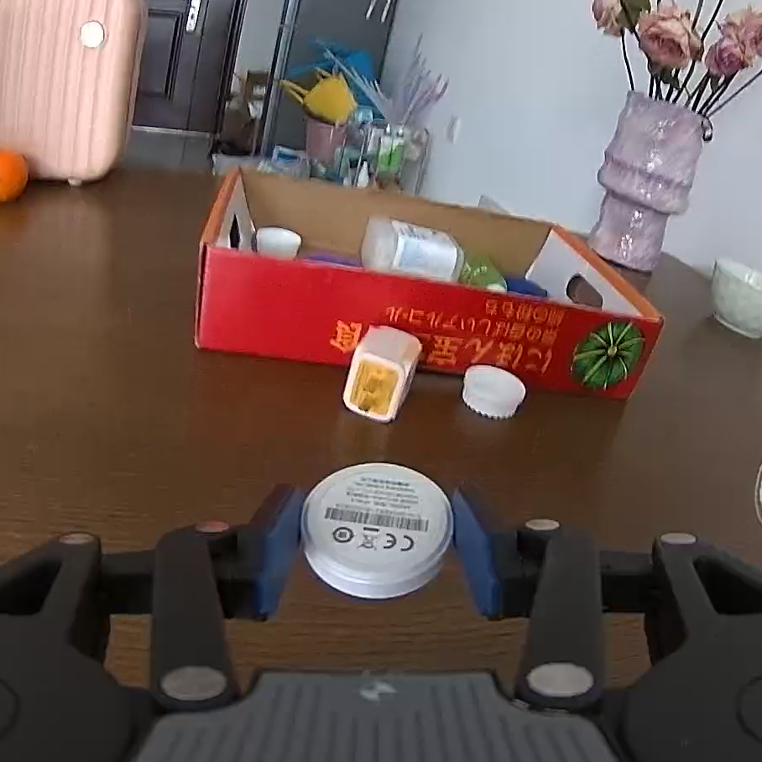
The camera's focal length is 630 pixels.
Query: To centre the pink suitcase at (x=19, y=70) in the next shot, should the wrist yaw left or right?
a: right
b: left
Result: b
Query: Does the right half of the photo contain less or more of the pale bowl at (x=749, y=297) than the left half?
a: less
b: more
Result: b
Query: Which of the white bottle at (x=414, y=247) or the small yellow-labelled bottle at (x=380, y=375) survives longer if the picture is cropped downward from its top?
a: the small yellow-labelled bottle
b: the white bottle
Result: a
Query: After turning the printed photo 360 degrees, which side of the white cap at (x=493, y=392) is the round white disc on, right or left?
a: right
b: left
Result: b
